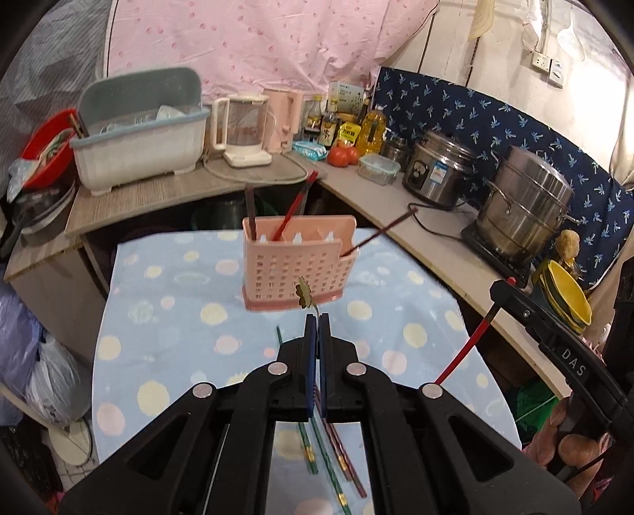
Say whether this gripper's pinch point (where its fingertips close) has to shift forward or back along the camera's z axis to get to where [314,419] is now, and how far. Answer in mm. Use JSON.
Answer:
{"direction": "forward", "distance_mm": 148}

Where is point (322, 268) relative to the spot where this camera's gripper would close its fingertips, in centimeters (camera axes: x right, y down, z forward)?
(0.8, -1.7, 25.8)

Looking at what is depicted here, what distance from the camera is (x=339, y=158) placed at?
904mm

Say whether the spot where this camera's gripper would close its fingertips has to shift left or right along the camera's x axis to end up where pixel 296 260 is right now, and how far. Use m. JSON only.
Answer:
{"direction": "left", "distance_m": 0.030}

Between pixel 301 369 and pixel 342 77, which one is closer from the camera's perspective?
pixel 301 369

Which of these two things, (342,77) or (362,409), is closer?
(362,409)

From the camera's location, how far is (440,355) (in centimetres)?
39.8

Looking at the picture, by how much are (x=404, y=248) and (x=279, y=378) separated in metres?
0.645

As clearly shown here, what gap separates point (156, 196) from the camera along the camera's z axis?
0.496m

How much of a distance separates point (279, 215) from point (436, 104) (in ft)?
2.991

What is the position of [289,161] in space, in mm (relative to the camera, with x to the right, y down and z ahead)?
(-97, -337, 806)

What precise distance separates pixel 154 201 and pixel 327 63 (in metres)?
0.993

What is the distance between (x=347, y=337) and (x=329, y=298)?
0.285ft

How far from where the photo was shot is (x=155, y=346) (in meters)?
0.300

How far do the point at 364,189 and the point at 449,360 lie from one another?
0.608 metres

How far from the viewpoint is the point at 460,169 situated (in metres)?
0.727

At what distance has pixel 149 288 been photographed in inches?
14.79

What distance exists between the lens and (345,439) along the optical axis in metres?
0.264

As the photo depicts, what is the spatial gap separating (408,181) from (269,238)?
69.0 centimetres

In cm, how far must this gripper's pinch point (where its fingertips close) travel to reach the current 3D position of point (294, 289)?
27.3

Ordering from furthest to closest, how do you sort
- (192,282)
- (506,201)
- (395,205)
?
1. (395,205)
2. (506,201)
3. (192,282)

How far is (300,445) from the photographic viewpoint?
9.79 inches

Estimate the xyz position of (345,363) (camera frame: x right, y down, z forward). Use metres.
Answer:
(0.010, 0.040, 0.086)

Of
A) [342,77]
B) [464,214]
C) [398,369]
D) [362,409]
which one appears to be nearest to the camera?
[362,409]

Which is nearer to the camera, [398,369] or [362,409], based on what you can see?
[362,409]

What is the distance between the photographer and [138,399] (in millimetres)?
228

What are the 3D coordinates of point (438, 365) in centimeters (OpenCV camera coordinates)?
(22.2, 19.9, 38.0)
